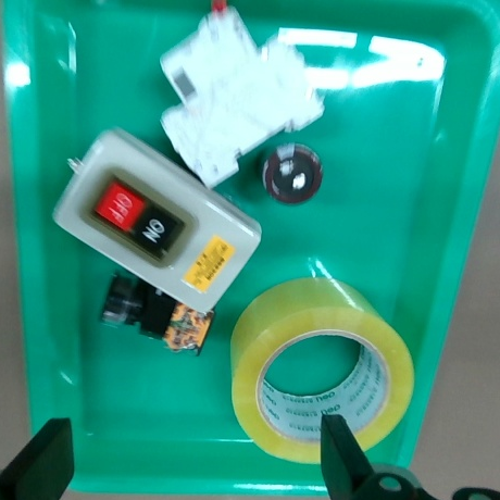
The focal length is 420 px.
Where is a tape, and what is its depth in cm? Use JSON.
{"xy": [298, 310], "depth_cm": 24.6}
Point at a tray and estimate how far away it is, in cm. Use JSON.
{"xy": [413, 75], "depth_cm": 24.3}
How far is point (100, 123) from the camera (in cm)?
24.4
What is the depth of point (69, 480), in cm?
14.8
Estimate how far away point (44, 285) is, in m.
0.246
